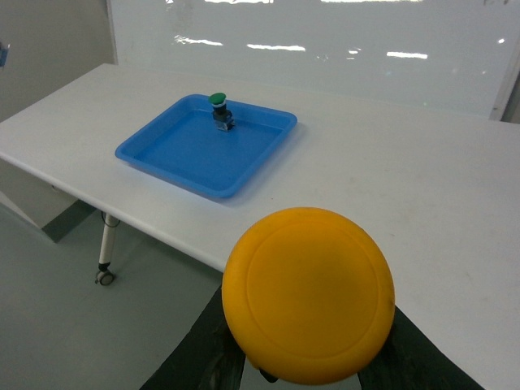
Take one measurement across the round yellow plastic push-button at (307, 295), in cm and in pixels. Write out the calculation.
Physical size ≈ 3.8 cm
Endpoints: (223, 295), (393, 295)
Size in the image = 393 - 223 = 170 px
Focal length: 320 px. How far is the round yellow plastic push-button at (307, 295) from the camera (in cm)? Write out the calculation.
Distance from the camera = focal length * physical size / size in the image = 320 * 3.8 / 170 = 7.2 cm
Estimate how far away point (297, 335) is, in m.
0.07
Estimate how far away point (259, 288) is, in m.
0.07
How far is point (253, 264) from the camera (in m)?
0.07
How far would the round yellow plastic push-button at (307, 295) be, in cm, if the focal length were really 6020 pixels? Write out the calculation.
Distance from the camera = focal length * physical size / size in the image = 6020 * 3.8 / 170 = 134.6 cm
